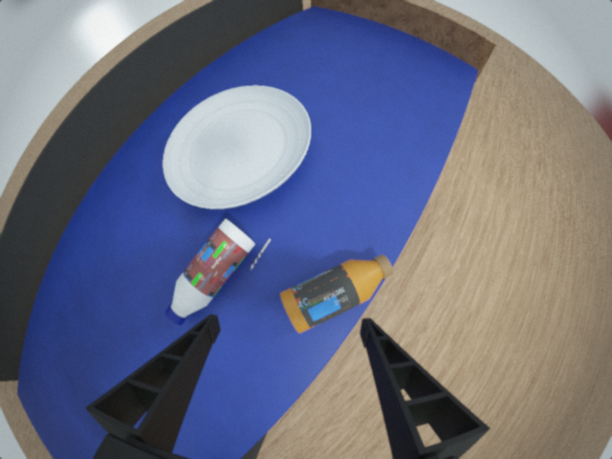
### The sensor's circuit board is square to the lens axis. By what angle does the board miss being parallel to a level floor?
About 18°

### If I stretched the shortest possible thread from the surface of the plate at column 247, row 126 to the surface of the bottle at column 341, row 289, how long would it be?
About 12.8 centimetres

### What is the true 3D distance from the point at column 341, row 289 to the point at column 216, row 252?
About 15.6 centimetres

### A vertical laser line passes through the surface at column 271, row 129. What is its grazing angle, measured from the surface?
About 90°

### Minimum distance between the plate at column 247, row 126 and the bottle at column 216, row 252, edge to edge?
About 1.7 centimetres

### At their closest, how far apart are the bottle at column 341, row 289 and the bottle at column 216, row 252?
About 6.8 centimetres

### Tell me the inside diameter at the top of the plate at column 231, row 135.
About 25.7 centimetres

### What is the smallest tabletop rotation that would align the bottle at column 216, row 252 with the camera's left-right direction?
About 53°

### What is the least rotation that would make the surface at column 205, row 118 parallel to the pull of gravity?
About 65°

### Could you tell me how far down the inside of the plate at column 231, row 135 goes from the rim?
About 3.0 centimetres

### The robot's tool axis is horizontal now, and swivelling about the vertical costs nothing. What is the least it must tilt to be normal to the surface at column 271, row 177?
About 68°

